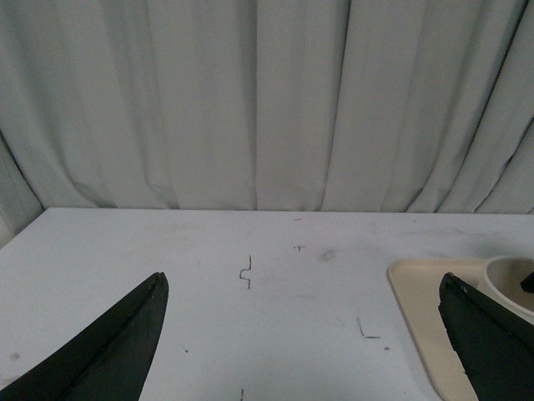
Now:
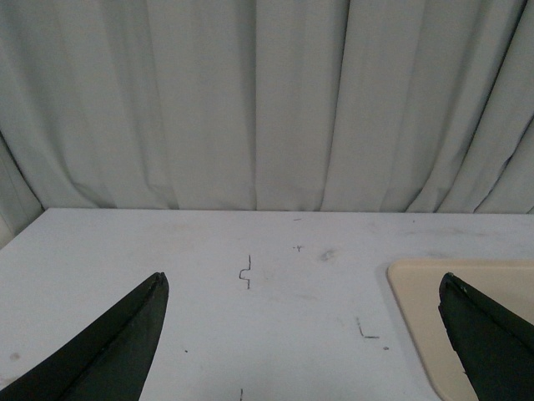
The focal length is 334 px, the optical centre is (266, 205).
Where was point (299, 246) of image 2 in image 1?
[299, 246]
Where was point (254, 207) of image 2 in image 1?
[255, 207]
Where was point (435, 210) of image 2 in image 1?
[435, 211]
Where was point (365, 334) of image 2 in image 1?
[365, 334]
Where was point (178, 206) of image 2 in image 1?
[178, 206]
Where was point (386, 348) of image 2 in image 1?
[387, 348]
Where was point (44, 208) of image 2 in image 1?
[44, 207]
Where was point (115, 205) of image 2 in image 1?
[115, 205]
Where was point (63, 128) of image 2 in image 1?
[64, 127]
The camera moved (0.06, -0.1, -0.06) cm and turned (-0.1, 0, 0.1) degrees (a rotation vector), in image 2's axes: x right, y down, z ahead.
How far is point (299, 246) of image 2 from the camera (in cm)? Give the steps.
Match in image 1: (299, 246)
Lens distortion: small
With the camera's turn undone = (299, 246) rotated by (0.1, 0, -0.1) degrees = (299, 245)
Shift in y = 245 - 246 = -1 px, too small to triangulate
Depth ≈ 53.0 cm
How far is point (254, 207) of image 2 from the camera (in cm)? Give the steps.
Match in image 1: (255, 207)
Lens distortion: small
With the camera's turn undone = (255, 207) rotated by (0.1, 0, -0.1) degrees = (255, 206)
Shift in x = 255 - 254 = 1 px, too small to triangulate
Depth ≈ 61.1 cm
